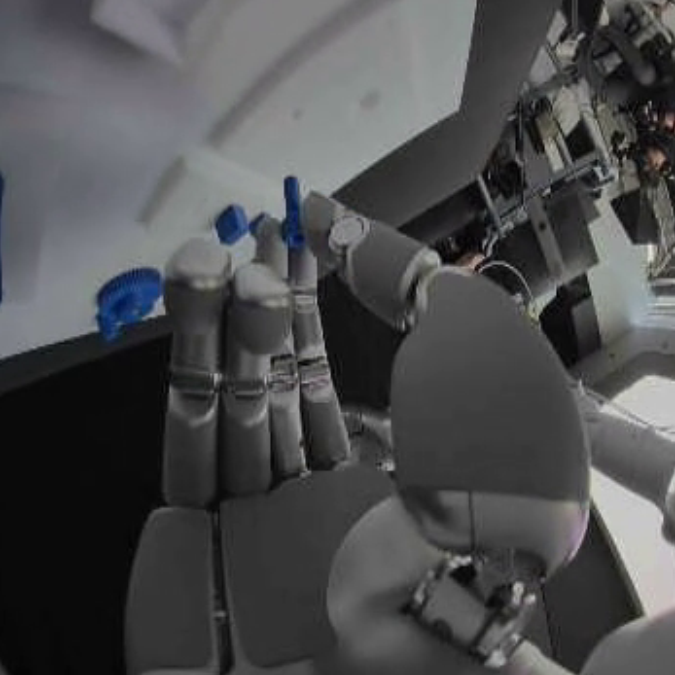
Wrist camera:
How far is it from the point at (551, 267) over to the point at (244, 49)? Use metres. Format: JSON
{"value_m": 1.338}
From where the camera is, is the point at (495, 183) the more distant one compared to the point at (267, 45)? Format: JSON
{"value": true}
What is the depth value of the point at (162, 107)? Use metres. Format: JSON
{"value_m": 0.080}
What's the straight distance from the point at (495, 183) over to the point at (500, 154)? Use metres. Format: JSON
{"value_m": 0.478}
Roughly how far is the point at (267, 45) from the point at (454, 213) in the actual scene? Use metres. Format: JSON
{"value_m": 1.356}
